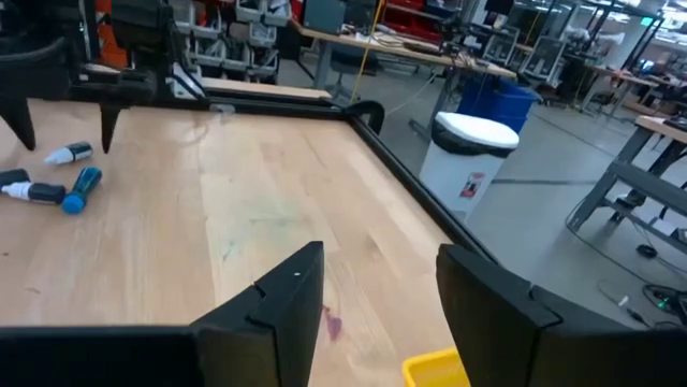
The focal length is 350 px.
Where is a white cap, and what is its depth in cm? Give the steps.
Position in the image: (485, 132)
Endpoints: (438, 122), (517, 138)
Span in pixels = sqrt((517 - 438)^2 + (138 - 122)^2) = 81 px
Actual span ≈ 43.2 cm
Distance = focal length * actual span / span in pixels = 350 * 43.2 / 81 = 186.7 cm
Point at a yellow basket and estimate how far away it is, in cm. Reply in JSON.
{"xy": [433, 370], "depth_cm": 24.4}
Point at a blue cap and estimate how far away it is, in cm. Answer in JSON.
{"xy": [72, 203], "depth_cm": 34.0}
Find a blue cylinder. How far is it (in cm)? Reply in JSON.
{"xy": [89, 177], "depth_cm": 37.1}
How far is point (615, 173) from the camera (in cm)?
221.6
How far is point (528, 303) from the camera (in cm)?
6.6
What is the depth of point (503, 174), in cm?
300.0
